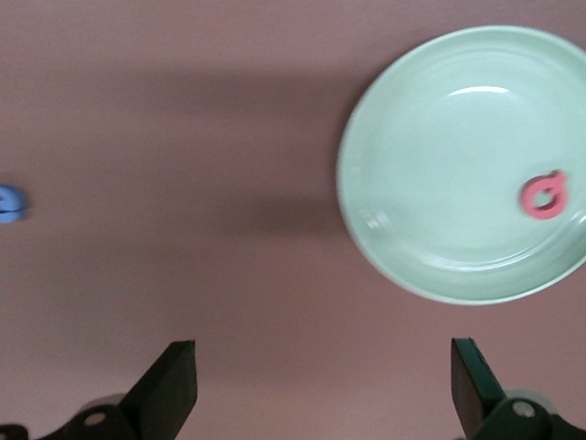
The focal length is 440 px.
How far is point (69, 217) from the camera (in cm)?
35.0
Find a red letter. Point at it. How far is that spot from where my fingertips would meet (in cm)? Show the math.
Where the fingertips would meet: pixel (323, 346), depth ≈ 16.4 cm
Red letter: pixel (543, 194), depth ≈ 31.9 cm
Forward = object depth − fingertip depth = 31.9 − 16.4 = 15.5 cm
Right of the fingertips ≈ 15.2 cm
Down from the fingertips ≈ -5.5 cm
Total distance = √(forward² + right² + down²) = √(15.5² + 15.2² + (-5.5)²) = 22.4 cm
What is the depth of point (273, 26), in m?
0.297
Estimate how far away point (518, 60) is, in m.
0.291
